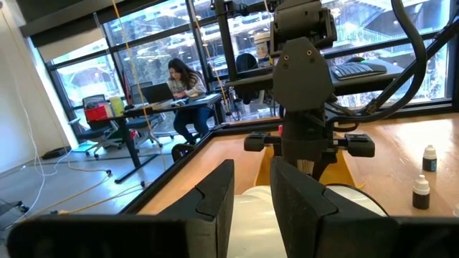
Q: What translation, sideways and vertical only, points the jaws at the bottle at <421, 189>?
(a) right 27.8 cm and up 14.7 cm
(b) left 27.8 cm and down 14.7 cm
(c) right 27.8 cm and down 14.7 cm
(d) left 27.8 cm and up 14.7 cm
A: (c) right 27.8 cm and down 14.7 cm
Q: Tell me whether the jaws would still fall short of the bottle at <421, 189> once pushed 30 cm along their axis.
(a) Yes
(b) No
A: (b) No
